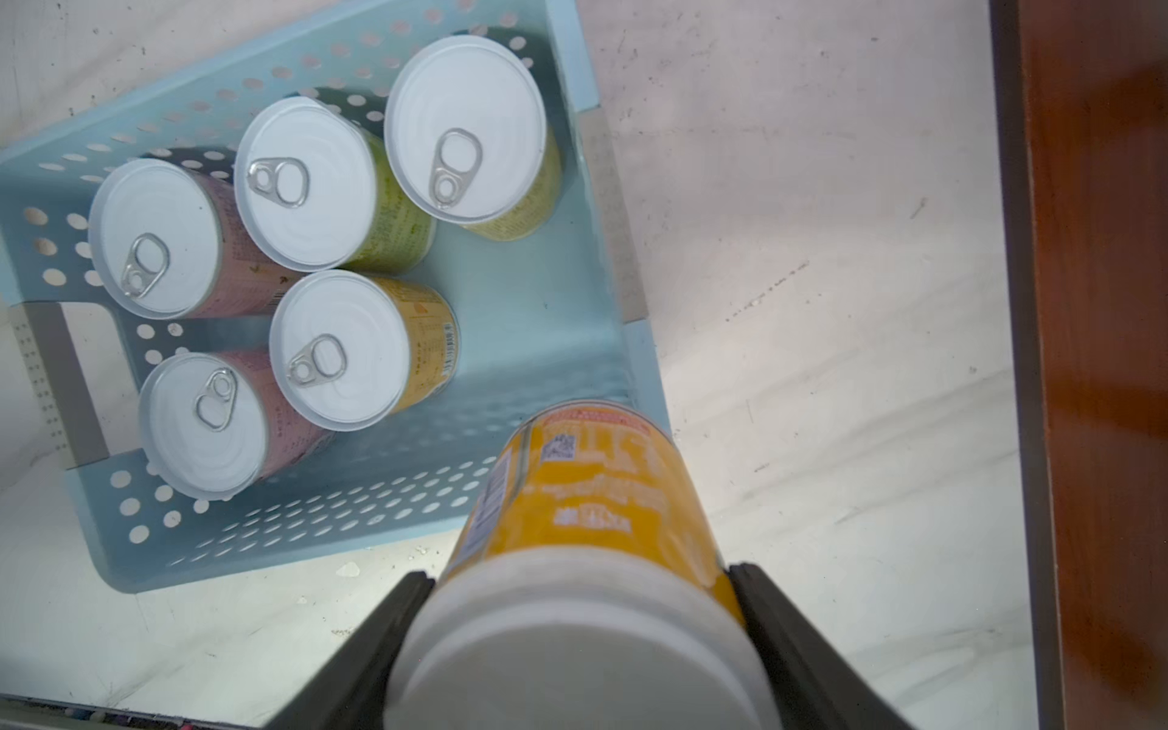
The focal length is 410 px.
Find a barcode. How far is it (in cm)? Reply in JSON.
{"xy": [448, 328], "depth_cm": 24.7}
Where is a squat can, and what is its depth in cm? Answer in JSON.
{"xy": [326, 208], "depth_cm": 19.9}
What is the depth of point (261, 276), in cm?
23.2
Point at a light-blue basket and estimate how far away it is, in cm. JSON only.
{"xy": [545, 297], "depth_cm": 25.2}
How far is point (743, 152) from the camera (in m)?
0.23
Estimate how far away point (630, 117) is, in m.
0.24
